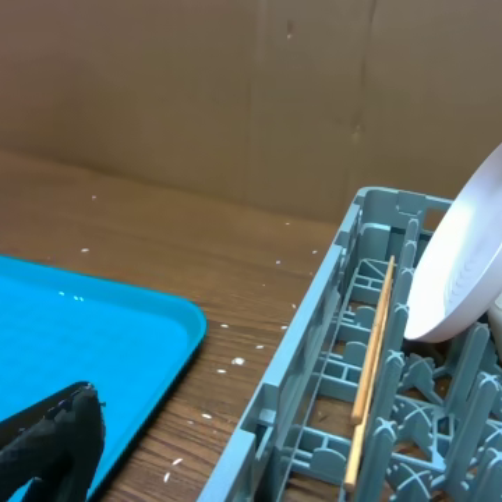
Current distance from fingertips to the teal tray at [0, 328] (inches)? Tell me briefly.
=> 15.1 inches away.
Does the thin light wooden chopstick at [359, 406] appear on the left or right relative to the tool tip? Tell me briefly.
=> Confirmed: right.
find the forward offset of the thin light wooden chopstick at [359, 406] from the fingertips along the tool axis
Answer in inches. Tell me briefly.
=> 6.0 inches or so.
